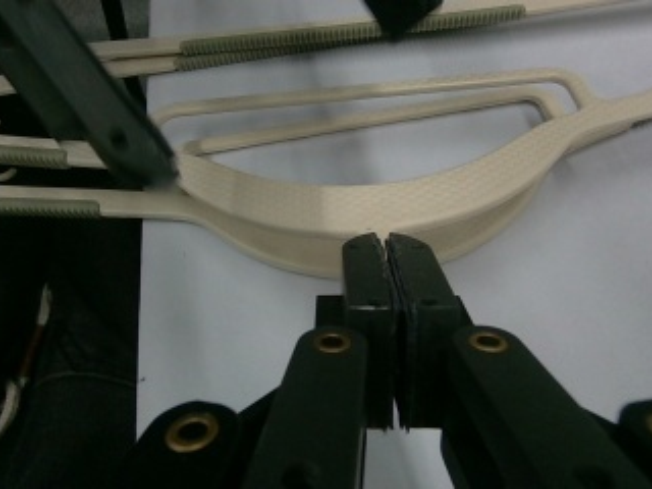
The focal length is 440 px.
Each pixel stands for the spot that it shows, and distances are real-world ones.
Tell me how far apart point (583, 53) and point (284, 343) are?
0.17 meters

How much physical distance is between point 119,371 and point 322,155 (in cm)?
15.7

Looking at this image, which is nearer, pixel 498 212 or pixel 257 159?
pixel 498 212

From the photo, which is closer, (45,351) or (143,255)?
(143,255)

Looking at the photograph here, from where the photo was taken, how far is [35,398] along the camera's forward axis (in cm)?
22.2

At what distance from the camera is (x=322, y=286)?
0.14m

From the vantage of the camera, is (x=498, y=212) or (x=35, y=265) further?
(x=35, y=265)

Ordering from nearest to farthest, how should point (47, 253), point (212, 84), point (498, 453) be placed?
point (498, 453) → point (212, 84) → point (47, 253)

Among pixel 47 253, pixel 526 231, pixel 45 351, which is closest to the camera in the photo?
pixel 526 231

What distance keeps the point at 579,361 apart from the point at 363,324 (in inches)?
3.41

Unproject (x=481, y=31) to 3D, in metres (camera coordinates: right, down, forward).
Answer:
(0.071, -0.097, 0.198)

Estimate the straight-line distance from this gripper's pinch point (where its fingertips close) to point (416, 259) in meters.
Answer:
0.02

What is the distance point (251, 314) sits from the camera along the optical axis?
14.3 cm

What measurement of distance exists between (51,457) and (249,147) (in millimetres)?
170

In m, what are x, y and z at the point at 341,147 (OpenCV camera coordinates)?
(0.006, -0.038, 0.173)

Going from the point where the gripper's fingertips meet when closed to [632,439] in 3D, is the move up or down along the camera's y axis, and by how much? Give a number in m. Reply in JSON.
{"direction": "down", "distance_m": 0.018}

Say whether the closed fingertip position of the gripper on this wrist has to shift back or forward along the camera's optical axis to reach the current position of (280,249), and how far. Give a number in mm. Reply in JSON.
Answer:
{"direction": "forward", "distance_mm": 30}

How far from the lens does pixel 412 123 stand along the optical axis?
0.576 feet

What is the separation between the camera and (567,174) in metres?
0.16

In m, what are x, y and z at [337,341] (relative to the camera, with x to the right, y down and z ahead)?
(0.002, 0.016, 0.071)

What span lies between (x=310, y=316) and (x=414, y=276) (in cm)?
6.3

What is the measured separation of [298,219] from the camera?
118 millimetres

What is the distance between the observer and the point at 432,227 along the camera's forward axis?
0.12 metres

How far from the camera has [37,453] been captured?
209mm

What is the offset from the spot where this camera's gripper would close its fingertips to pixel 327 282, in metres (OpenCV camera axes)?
(-0.013, 0.006, 0.030)

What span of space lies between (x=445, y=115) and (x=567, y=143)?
51 mm

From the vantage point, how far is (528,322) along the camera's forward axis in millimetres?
132
